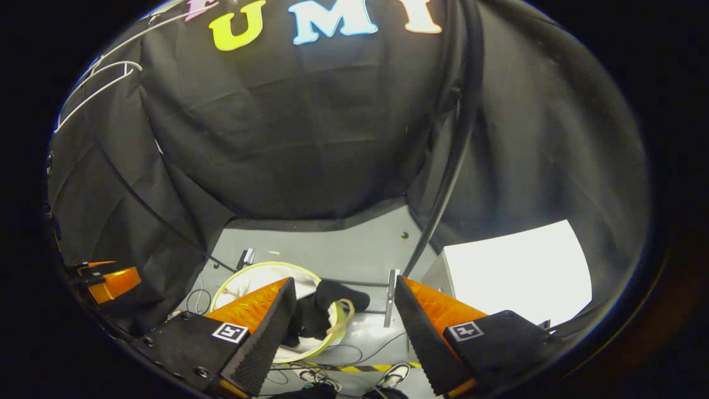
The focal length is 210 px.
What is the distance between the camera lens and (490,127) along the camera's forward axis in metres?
0.57

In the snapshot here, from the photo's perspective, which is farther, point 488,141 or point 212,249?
point 212,249

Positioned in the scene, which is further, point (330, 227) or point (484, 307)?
point (330, 227)

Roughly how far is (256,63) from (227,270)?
1.36 meters

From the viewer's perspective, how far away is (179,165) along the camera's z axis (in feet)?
2.44

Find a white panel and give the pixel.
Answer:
(517, 274)

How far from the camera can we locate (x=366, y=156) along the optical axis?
36.77 inches

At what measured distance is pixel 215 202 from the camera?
96.6cm

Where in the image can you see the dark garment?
[325,309]

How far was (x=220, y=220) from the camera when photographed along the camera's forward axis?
3.435 feet

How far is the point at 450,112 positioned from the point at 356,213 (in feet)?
2.71

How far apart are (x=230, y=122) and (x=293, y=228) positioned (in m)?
0.78

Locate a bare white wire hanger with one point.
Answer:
[97, 85]

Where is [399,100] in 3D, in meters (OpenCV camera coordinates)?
(0.194, -0.469, 0.737)

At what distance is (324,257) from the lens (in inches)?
41.32

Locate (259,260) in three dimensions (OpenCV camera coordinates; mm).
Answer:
(-545, 405, 1026)

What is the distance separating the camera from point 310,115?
752 mm

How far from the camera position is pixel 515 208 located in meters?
0.60

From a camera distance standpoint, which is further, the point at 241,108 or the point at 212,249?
the point at 212,249

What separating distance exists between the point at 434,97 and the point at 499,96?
31.7cm
